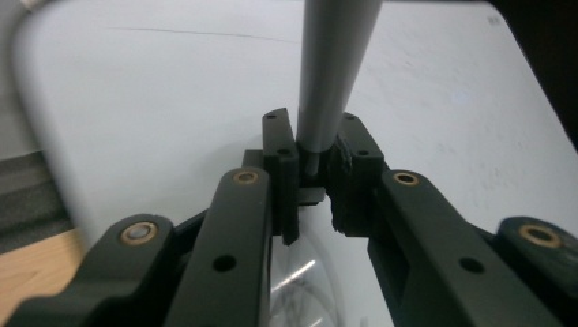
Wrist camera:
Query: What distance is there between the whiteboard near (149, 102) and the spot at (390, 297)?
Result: ~3.8 in
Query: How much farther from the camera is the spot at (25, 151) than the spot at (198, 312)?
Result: ~42.6 in
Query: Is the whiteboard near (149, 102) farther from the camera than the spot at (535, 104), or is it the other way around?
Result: The spot at (535, 104)
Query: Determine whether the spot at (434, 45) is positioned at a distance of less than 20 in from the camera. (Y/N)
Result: Y
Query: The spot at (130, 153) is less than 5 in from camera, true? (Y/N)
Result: Y
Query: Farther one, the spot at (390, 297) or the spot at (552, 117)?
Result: The spot at (552, 117)
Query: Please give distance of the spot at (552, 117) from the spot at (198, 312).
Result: ~14.6 in
